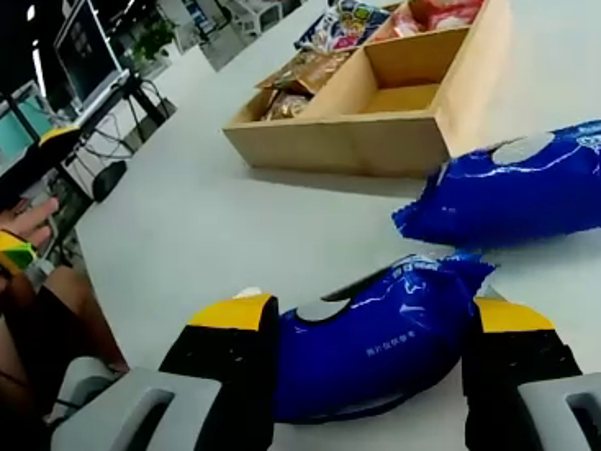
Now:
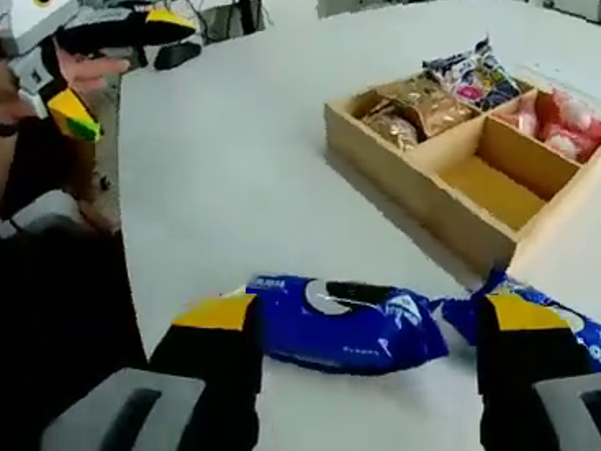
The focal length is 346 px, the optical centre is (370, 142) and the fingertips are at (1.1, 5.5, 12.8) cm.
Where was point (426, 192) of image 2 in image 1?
[335, 137]
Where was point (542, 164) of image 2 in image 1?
[439, 51]
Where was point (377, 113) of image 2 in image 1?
[271, 107]
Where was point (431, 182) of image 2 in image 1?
[330, 124]
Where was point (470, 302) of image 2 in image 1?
[426, 201]
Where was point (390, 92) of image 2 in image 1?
[270, 81]
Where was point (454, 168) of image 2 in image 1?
[362, 107]
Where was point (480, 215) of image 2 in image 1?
[383, 118]
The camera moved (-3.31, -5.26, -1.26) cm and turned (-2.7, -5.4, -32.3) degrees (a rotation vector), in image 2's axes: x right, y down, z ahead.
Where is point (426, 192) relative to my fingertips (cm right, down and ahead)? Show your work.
Same point in image 1: (335, 137)
Lens distortion: small
Corrected for the turn = (335, 137) rotated by (2.7, 5.4, 32.3) degrees = (379, 113)
Parallax in y = 113 - 192 = -79 px
Pixels from centre = 113 - 142 = -29 px
Depth = (focal length * move down - pixels from centre * move ahead) / parallax = (346 * (-5.26) - (-29) * (-1.26)) / (-79) = (-1819.96 - 36.54) / (-79) = -1856.5 / (-79) = 23.5 cm
Right of the camera = (x - centre x) * depth / focal length = (426 - 370) * 23.5 / 346 = 3.8 cm
Down from the camera = (y - centre y) * depth / focal length = (192 - 142) * 23.5 / 346 = 3.4 cm
From the fingertips = (right, down, depth) - fingertips = (3.8, 3.4, 23.5) - (1.1, 5.5, 12.8) = (2.7, -2.1, 10.7) cm
Between the fingers? no
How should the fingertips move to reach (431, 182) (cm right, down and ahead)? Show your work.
Same point in image 1: (330, 124)
Lens distortion: small
Corrected for the turn = (330, 124) rotated by (2.7, 5.4, 32.3) degrees = (381, 99)
Parallax in y = 99 - 182 = -83 px
Pixels from centre = 99 - 142 = -43 px
Depth = (focal length * move down - pixels from centre * move ahead) / parallax = (346 * (-5.26) - (-43) * (-1.26)) / (-83) = (-1819.96 - 54.18) / (-83) = -1874.14 / (-83) = 22.6 cm
Right of the camera = (x - centre x) * depth / focal length = (431 - 370) * 22.6 / 346 = 4.0 cm
Down from the camera = (y - centre y) * depth / focal length = (182 - 142) * 22.6 / 346 = 2.6 cm
From the fingertips = (right, down, depth) - fingertips = (4.0, 2.6, 22.6) - (1.1, 5.5, 12.8) = (2.9, -2.9, 9.8) cm
Between the fingers? no
